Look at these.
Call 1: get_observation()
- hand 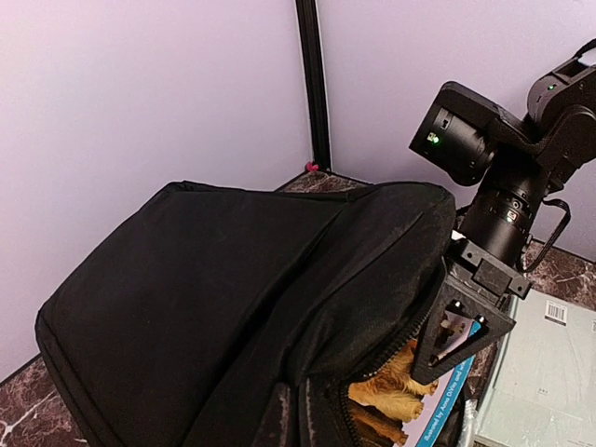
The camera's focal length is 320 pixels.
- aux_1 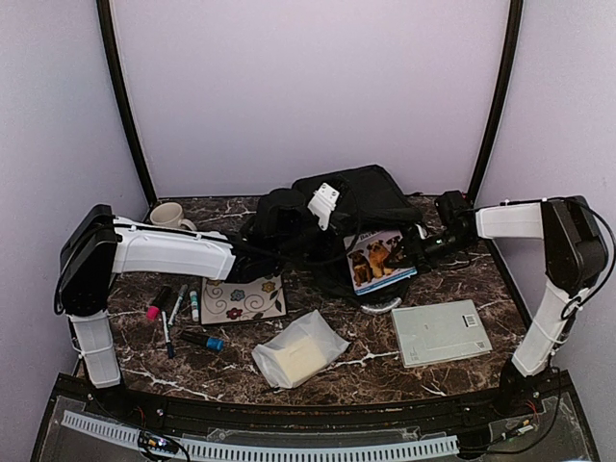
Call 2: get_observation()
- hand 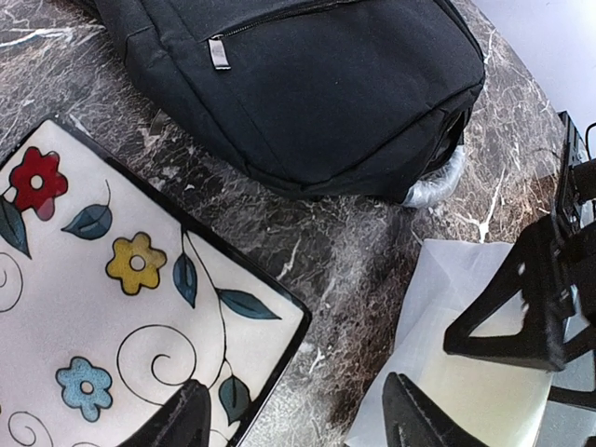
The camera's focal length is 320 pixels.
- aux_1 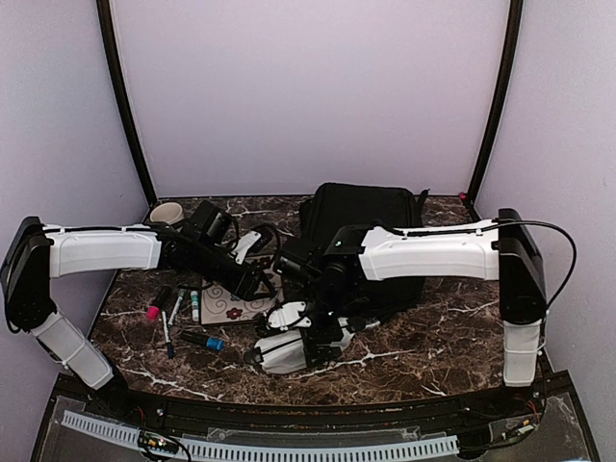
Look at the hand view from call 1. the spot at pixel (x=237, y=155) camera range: 58.7 centimeters
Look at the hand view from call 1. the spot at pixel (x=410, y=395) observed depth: 21.2 centimeters
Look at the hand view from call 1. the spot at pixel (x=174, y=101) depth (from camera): 45.5 centimeters
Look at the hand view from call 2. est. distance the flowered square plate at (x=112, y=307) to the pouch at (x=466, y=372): 20.4 centimeters
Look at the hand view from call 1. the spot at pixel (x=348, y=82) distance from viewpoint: 62.2 centimeters
